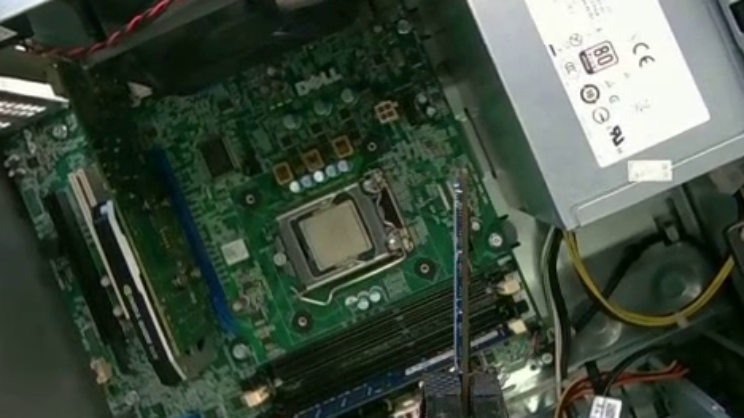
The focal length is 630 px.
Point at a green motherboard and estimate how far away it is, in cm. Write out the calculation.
Position in the image: (245, 232)
Opposite edges: (67, 302), (469, 156)
Apparent size = √((469 - 67)² + (302 - 156)²) = 428 px
True size ≈ 24.1 cm
Depth = focal length × true size / apparent size = 630 × 24.1 / 428 = 35.5 cm
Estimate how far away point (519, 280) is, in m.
0.352
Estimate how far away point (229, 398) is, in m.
0.351
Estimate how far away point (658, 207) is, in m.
0.368
